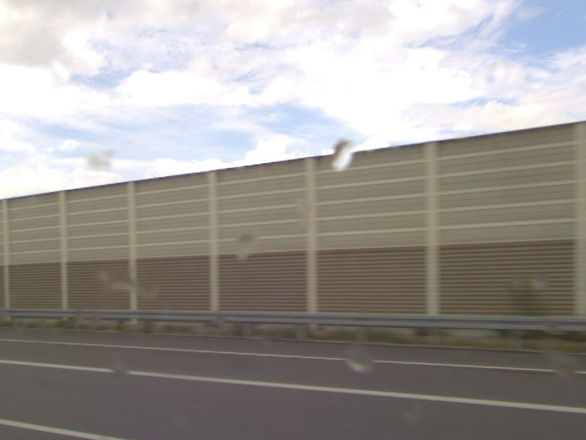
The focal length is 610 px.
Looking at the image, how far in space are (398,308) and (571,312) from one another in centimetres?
473

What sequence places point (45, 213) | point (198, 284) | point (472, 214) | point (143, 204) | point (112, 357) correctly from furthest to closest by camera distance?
point (45, 213) > point (143, 204) > point (198, 284) > point (472, 214) > point (112, 357)

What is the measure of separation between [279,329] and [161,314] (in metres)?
4.37

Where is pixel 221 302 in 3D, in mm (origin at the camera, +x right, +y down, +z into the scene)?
(-2630, 2907, 22075)

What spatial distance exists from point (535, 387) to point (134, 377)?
6.44m

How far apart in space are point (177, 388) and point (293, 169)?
1312 centimetres

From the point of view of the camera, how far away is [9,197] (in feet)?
92.3

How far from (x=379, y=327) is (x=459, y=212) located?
4020 mm

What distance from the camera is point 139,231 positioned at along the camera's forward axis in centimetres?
2432

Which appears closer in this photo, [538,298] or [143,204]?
[538,298]

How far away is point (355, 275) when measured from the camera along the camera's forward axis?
1973 cm

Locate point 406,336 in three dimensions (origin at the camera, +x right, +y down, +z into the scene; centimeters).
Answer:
(342, 338, 1842)

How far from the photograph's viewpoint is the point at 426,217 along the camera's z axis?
19.0 metres

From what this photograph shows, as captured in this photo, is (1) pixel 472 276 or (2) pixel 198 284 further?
(2) pixel 198 284

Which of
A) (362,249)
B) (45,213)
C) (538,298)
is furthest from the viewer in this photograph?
(45,213)

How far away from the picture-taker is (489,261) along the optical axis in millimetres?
17933

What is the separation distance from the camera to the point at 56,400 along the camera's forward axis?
7871 millimetres

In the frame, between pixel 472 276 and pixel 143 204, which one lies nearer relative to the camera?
pixel 472 276

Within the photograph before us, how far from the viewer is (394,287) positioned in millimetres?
19140

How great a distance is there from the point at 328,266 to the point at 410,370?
9345 millimetres

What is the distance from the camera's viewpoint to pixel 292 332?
18386mm

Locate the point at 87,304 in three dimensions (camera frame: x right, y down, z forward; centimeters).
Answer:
(-880, 345, 2532)

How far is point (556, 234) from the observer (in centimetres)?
1735
